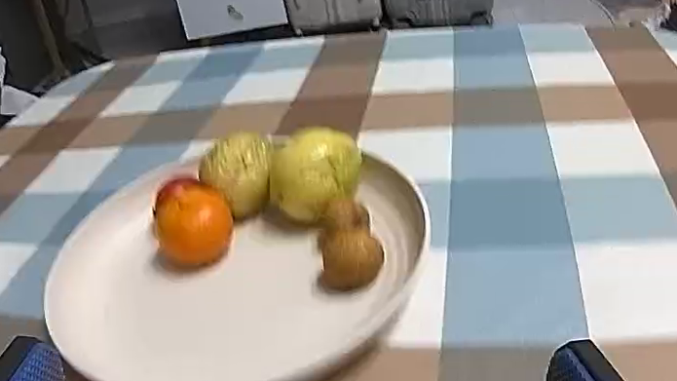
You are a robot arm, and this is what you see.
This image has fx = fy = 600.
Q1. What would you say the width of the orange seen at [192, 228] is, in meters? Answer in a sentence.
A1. The breadth of the orange seen at [192, 228] is about 0.041 meters.

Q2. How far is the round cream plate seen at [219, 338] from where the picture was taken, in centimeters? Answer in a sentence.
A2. The round cream plate seen at [219, 338] has a depth from the camera of 27.3 centimeters.

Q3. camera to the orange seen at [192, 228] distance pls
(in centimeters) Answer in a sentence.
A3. Relative to the camera, the orange seen at [192, 228] sits at a depth of 30.5 centimeters.

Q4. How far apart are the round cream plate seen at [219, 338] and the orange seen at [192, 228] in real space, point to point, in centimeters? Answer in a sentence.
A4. The real-world distance between the round cream plate seen at [219, 338] and the orange seen at [192, 228] is approximately 6.1 centimeters.

